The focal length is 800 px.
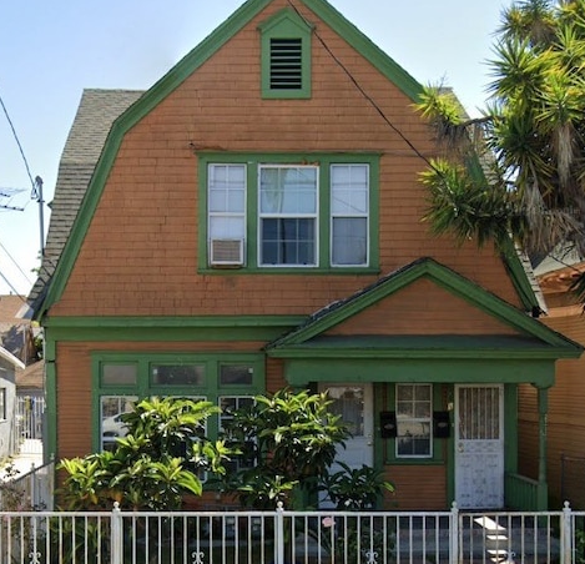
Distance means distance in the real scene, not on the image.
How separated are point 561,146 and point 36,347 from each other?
4159 centimetres

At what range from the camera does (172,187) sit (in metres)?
12.3

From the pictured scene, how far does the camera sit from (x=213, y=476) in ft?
32.1

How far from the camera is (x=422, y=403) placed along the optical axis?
40.4ft

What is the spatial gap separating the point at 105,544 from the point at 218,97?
7041 mm

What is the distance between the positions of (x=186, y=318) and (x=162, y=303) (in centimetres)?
44

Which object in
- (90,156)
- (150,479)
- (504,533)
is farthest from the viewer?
(90,156)

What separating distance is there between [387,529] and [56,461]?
20.4 ft

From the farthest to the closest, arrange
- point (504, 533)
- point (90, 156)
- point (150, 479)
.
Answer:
point (90, 156) > point (504, 533) > point (150, 479)

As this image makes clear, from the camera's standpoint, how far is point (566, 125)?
8.80 meters

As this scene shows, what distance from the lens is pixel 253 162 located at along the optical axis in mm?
12371

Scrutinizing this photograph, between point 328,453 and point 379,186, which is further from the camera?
point 379,186

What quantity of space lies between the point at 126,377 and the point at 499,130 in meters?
6.56

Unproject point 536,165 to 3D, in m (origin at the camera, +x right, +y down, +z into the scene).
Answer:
(2.82, -1.34, 9.28)

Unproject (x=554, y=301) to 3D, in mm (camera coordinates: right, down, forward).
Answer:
(5149, 383, 15691)

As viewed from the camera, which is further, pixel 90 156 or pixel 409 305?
pixel 90 156

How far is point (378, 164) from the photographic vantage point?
12.4 m

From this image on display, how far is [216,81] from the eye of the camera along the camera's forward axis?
12.4 m

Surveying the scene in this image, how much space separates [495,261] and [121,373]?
6.07 meters

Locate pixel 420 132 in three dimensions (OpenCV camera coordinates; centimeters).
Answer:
(199, -230, 1242)

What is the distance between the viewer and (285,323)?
12.1 metres

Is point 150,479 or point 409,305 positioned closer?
point 150,479

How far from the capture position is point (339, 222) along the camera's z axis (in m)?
12.5
